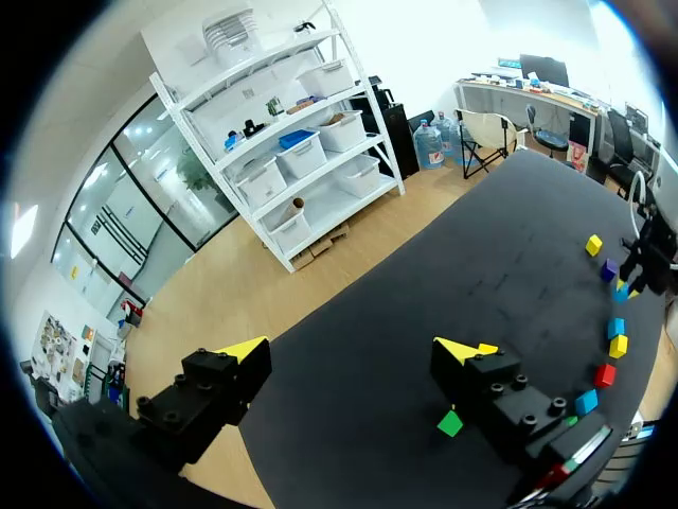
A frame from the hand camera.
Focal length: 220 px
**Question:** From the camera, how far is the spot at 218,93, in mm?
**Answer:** 1032mm

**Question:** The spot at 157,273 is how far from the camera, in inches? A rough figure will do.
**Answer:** 96in

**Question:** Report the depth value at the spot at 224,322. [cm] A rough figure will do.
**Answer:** 157cm

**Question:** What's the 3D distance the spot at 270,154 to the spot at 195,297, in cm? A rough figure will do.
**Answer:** 170cm

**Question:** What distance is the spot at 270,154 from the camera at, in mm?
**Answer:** 1299mm

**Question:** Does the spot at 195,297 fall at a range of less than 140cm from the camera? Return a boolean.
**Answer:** false

